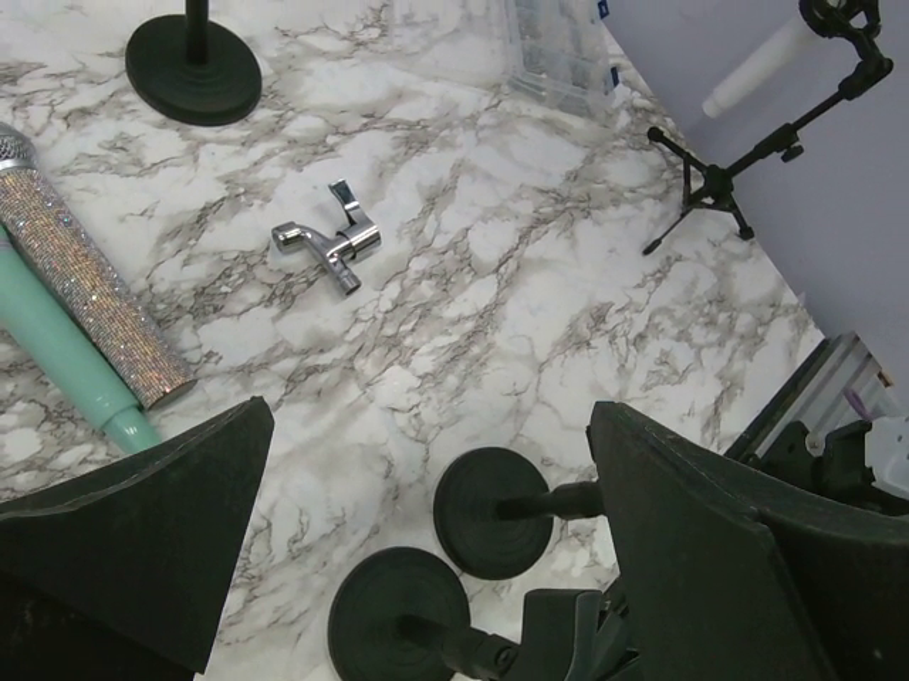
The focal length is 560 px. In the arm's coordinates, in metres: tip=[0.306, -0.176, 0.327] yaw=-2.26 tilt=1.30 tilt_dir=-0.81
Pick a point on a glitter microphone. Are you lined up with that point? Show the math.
Glitter microphone: pixel (49, 237)
Spot straight below the gripper: (287, 521)
Error right in the picture: about -0.183 m
Error up in the picture: about 0.175 m
Picture right, in the arm's axes = (cos(yaw), sin(yaw)) = (cos(-2.26), sin(-2.26)) = (-0.636, -0.772)
Picture up, in the arm's axes = (-sin(yaw), cos(yaw)) = (0.772, -0.636)
Move = error right * picture right + error up * picture up = -0.183 * (-0.636, -0.772) + 0.175 * (0.772, -0.636) = (0.251, 0.030) m
Goal = tip + move = (0.306, -0.176) + (0.251, 0.030) = (0.557, -0.146) m
Distance to move = sqrt(0.251^2 + 0.030^2) = 0.253 m
Lined up (within 0.02 m)? 0.253 >= 0.02, so no
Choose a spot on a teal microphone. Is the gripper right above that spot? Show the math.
Teal microphone: pixel (33, 315)
Spot straight below the gripper: (287, 521)
Error right in the picture: about -0.179 m
Error up in the picture: about 0.120 m
Picture right, in the arm's axes = (cos(yaw), sin(yaw)) = (cos(-2.26), sin(-2.26)) = (-0.636, -0.772)
Picture up, in the arm's axes = (-sin(yaw), cos(yaw)) = (0.772, -0.636)
Move = error right * picture right + error up * picture up = -0.179 * (-0.636, -0.772) + 0.120 * (0.772, -0.636) = (0.206, 0.062) m
Goal = tip + move = (0.306, -0.176) + (0.206, 0.062) = (0.512, -0.114) m
Distance to move = sqrt(0.206^2 + 0.062^2) = 0.215 m
Lined up (within 0.02 m)? 0.215 >= 0.02, so no
